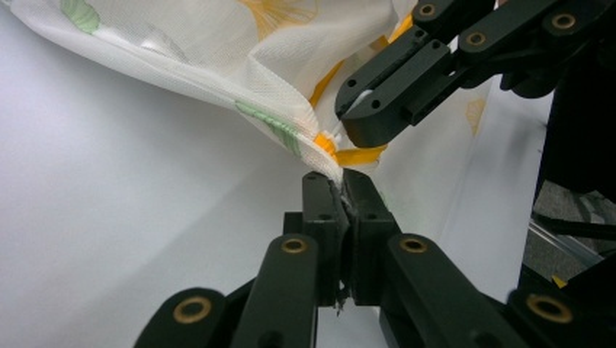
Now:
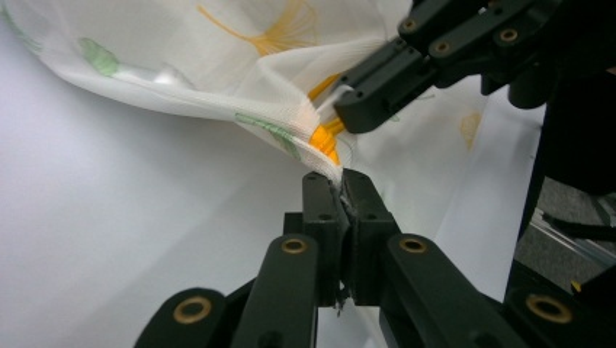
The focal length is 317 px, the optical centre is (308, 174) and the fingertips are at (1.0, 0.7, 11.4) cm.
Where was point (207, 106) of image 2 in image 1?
[204, 87]
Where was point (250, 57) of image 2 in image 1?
[246, 26]
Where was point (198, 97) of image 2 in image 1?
[194, 75]
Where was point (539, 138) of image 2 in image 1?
[545, 138]
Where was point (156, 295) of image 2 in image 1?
[152, 287]
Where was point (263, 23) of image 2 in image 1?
out of view
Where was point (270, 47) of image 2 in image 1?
[267, 12]
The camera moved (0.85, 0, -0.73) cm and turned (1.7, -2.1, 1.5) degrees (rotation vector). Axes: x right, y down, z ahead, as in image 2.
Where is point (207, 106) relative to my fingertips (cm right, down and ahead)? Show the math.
In image 1: (204, 87)
Lens distortion: small
Without the rotation = (204, 87) rotated by (-1.7, 2.1, -1.5) degrees = (215, 100)
Shift in x = 215 - 207 = 8 px, too small to triangulate
Depth by eye ≈ 12.2 cm
Right of the camera = (x - centre x) × depth / focal length = (207 - 308) × 12.2 / 317 = -3.9 cm
Down from the camera = (y - centre y) × depth / focal length = (106 - 174) × 12.2 / 317 = -2.6 cm
From the fingertips = (right, down, depth) - fingertips = (-3.9, -2.6, 12.2) - (1.0, 0.7, 11.4) = (-4.9, -3.3, 0.8) cm
Between the fingers? no
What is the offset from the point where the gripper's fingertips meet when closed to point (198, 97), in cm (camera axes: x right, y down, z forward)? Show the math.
In image 1: (194, 75)
Lens distortion: small
Without the rotation = (194, 75) rotated by (-1.7, 2.1, -1.5) degrees = (206, 89)
Shift in x = 206 - 198 = 8 px, too small to triangulate
Depth by eye ≈ 12.4 cm
Right of the camera = (x - centre x) × depth / focal length = (198 - 308) × 12.4 / 317 = -4.3 cm
Down from the camera = (y - centre y) × depth / focal length = (97 - 174) × 12.4 / 317 = -3.0 cm
From the fingertips = (right, down, depth) - fingertips = (-4.3, -3.0, 12.4) - (1.0, 0.7, 11.4) = (-5.3, -3.7, 1.0) cm
Between the fingers? no
